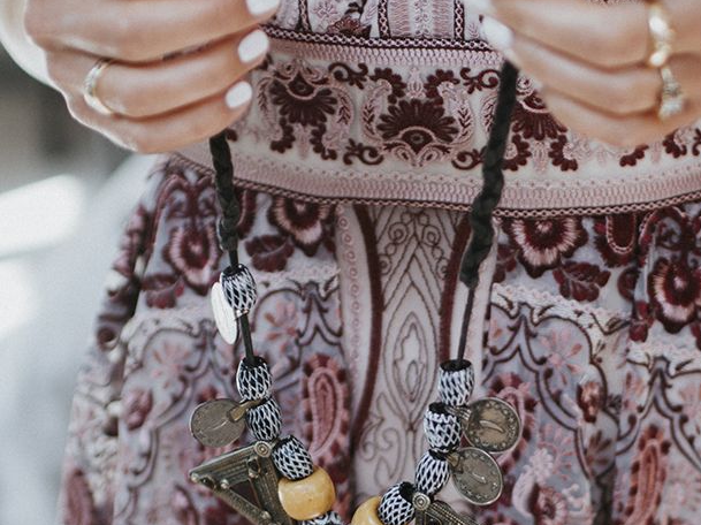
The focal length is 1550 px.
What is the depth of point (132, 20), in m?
0.496
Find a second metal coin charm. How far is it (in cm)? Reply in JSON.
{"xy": [219, 421], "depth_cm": 57.8}
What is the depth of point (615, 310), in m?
0.602
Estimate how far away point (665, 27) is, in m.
0.477
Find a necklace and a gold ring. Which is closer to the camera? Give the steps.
Necklace: at (379, 518), depth ≈ 56.4 cm
Gold ring: at (660, 36), depth ≈ 47.7 cm
Compare the depths: 47.7 < 56.4
Closer to the camera: gold ring
